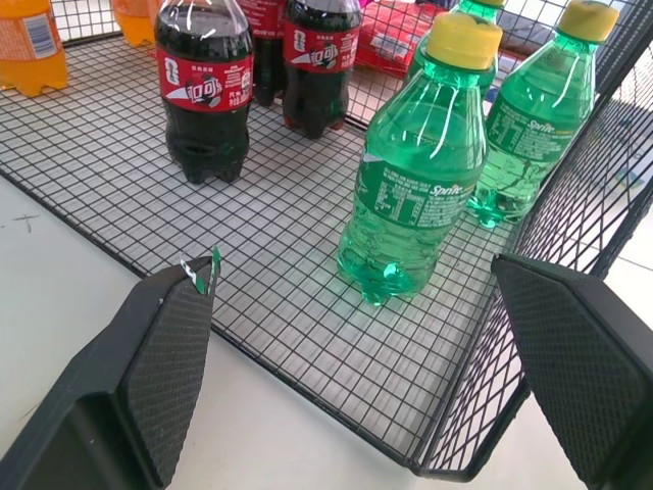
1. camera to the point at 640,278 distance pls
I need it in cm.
~32.9 cm
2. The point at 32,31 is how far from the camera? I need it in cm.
~33.0 cm
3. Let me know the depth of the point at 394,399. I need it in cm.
~22.2 cm
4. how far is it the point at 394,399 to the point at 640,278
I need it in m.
~0.254 m
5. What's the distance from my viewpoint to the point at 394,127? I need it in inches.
~7.7 in
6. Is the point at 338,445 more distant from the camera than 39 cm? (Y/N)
N
